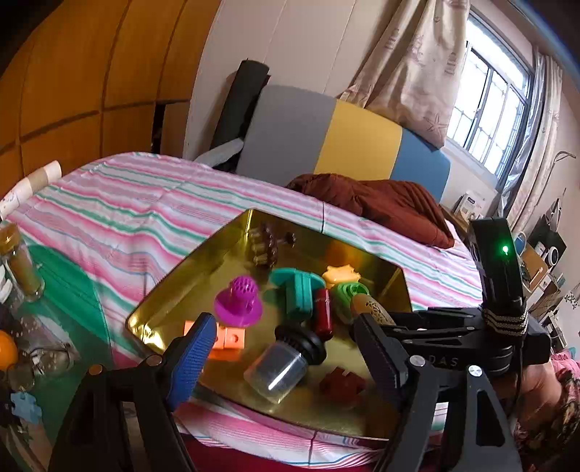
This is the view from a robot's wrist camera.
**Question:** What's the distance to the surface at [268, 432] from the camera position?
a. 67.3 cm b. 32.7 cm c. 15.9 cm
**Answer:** c.

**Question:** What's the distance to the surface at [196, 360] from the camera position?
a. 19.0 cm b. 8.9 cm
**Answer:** b.

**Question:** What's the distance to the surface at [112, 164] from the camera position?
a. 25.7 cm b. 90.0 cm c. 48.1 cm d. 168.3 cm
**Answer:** c.

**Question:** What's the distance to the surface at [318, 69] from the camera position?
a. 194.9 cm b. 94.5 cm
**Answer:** b.

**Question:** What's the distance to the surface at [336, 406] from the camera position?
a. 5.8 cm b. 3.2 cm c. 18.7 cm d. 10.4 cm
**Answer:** c.

